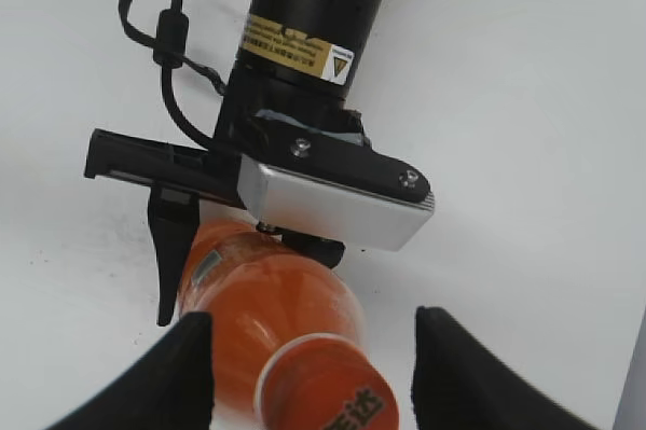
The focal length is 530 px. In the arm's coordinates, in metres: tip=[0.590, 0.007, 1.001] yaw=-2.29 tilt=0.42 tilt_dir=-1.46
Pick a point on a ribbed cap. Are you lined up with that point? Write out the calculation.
Ribbed cap: at (330, 414)
Going straight down, the gripper lands at: (317, 350)
Error right in the image ≈ -0.001 m
Error up in the image ≈ -0.009 m
Image right, in the arm's axes = (cos(yaw), sin(yaw)) = (cos(-2.29), sin(-2.29)) = (-0.659, -0.752)
Image up, in the arm's axes = (-sin(yaw), cos(yaw)) = (0.752, -0.659)
Move = error right · image right + error up · image up = -0.001 · (-0.659, -0.752) + (-0.009) · (0.752, -0.659) = (-0.006, 0.007) m
Target = tip + move = (0.590, 0.007) + (-0.006, 0.007) = (0.584, 0.014) m
Distance to move = √((-0.006)² + 0.007²) = 0.009 m
Lined up (within 0.02 m)? 0.009 < 0.02, so yes
